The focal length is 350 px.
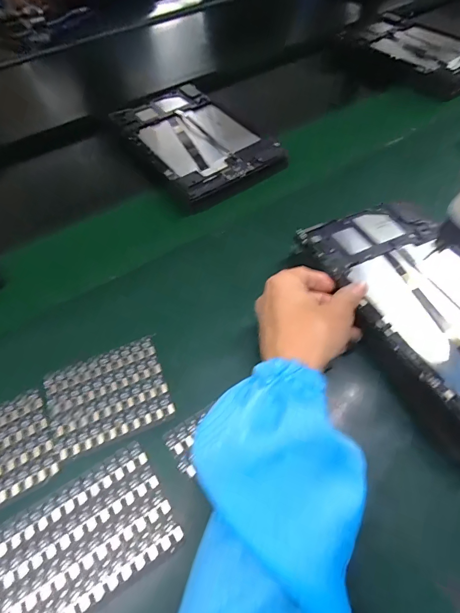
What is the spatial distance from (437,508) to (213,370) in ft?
0.650

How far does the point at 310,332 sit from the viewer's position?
0.245 m

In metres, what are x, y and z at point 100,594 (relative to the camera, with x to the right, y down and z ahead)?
(-0.088, 0.196, 0.239)

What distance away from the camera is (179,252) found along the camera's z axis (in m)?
0.398

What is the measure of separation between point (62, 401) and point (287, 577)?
0.747 feet

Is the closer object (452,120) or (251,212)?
(251,212)

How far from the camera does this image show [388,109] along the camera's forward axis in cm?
57.8

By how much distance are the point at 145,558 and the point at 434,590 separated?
7.71 inches

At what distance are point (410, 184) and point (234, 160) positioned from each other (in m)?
0.278

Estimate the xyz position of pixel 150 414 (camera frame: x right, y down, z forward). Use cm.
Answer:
(-6.9, 9.3, 30.1)

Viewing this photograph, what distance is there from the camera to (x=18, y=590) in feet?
0.790

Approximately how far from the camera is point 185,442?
289 mm

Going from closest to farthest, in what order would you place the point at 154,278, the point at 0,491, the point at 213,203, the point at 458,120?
1. the point at 0,491
2. the point at 154,278
3. the point at 213,203
4. the point at 458,120

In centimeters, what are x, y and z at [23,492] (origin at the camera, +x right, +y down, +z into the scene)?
(-16.1, 14.5, 27.3)

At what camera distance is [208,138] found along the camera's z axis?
47.9 cm

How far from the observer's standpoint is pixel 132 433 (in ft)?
0.962

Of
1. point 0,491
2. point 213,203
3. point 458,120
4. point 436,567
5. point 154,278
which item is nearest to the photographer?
point 436,567

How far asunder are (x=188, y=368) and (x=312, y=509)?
0.541 ft

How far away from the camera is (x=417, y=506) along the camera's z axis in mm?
258

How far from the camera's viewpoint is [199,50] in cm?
72.9

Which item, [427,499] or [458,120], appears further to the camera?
[458,120]

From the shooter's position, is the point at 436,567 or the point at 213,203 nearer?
the point at 436,567

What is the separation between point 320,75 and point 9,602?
2.454 feet
